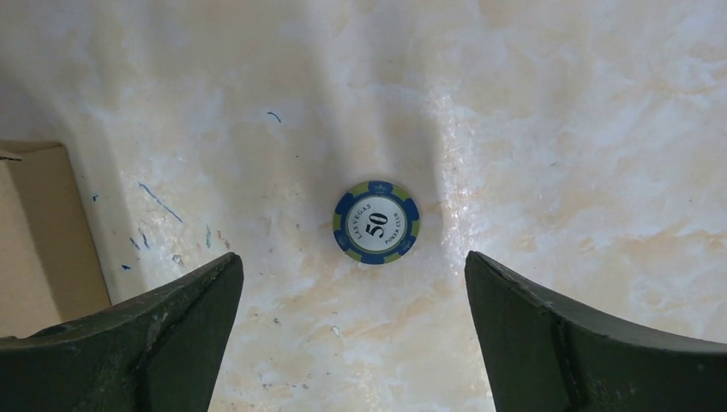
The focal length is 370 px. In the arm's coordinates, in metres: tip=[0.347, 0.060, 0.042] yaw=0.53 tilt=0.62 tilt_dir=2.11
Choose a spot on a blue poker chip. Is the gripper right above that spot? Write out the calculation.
Blue poker chip: pixel (377, 212)
Spot straight below the gripper: (354, 239)
Offset right in the picture ≈ 0.011 m
Offset up in the picture ≈ 0.013 m
Picture right, in the arm's axes = (cos(yaw), sin(yaw)) = (cos(0.53), sin(0.53)) = (0.863, 0.506)
Picture up, in the arm's axes = (-sin(yaw), cos(yaw)) = (-0.506, 0.863)
Move = offset right * picture right + offset up * picture up = 0.011 * (0.863, 0.506) + 0.013 * (-0.506, 0.863) = (0.003, 0.017) m
Goal = tip + move = (0.347, 0.060) + (0.003, 0.017) = (0.350, 0.077) m
Distance to move = sqrt(0.003^2 + 0.017^2) = 0.017 m
Lined up (within 0.02 m)? 0.017 < 0.02, so yes
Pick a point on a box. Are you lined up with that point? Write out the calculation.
Box: pixel (54, 292)
Spot straight below the gripper: (354, 239)
Offset right in the picture ≈ -0.121 m
Offset up in the picture ≈ -0.014 m
Picture right, in the arm's axes = (cos(yaw), sin(yaw)) = (cos(0.53), sin(0.53)) = (0.863, 0.506)
Picture up, in the arm's axes = (-sin(yaw), cos(yaw)) = (-0.506, 0.863)
Move = offset right * picture right + offset up * picture up = -0.121 * (0.863, 0.506) + (-0.014) * (-0.506, 0.863) = (-0.097, -0.073) m
Goal = tip + move = (0.347, 0.060) + (-0.097, -0.073) = (0.250, -0.013) m
Distance to move = sqrt((-0.097)^2 + (-0.073)^2) = 0.121 m
Lined up (within 0.02 m)? 0.121 >= 0.02, so no
